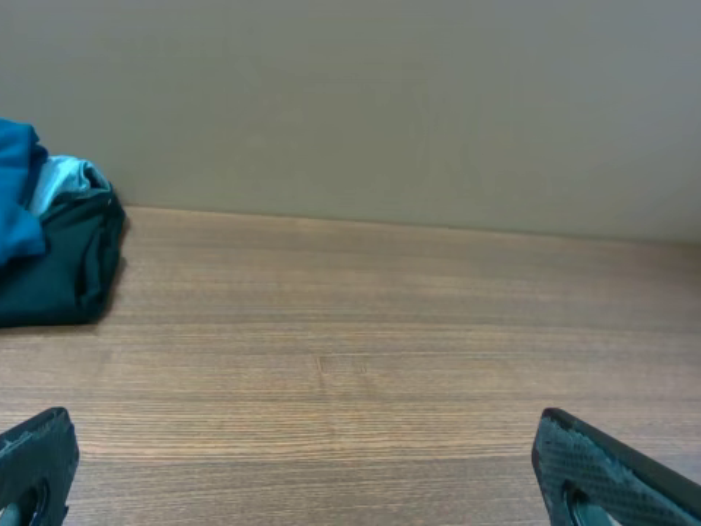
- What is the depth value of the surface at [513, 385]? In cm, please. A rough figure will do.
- Roughly 40 cm
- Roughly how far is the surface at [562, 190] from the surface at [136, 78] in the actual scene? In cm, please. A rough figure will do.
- Roughly 57 cm
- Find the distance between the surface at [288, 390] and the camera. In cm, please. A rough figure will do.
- Roughly 35 cm
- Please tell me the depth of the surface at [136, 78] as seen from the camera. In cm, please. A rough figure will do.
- Roughly 49 cm
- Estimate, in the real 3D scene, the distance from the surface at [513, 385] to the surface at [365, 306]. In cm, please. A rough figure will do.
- Roughly 15 cm
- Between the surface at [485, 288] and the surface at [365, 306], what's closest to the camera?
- The surface at [365, 306]
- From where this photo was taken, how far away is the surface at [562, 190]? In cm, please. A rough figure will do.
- Roughly 69 cm
